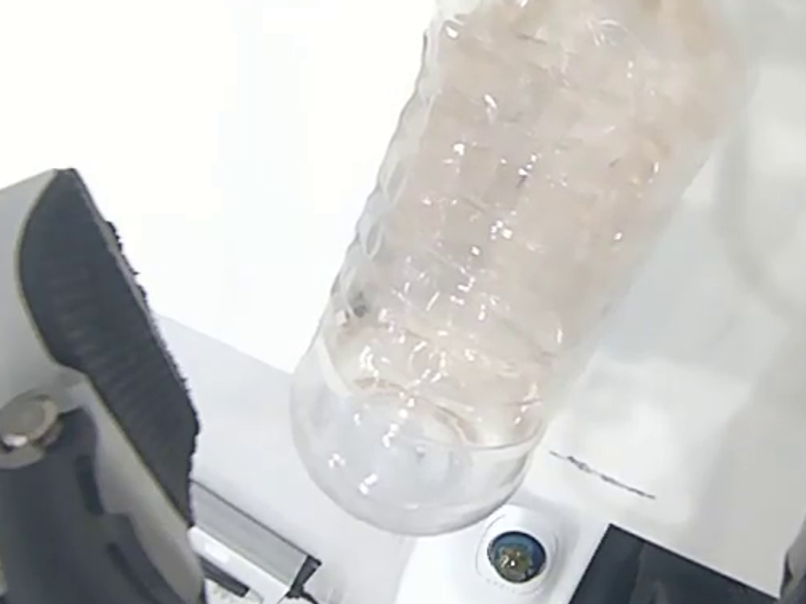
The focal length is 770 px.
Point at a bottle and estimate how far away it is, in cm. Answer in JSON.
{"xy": [579, 66], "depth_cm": 15.2}
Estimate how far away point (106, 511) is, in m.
0.077
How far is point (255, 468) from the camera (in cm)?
121.9
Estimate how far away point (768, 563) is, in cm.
25.1
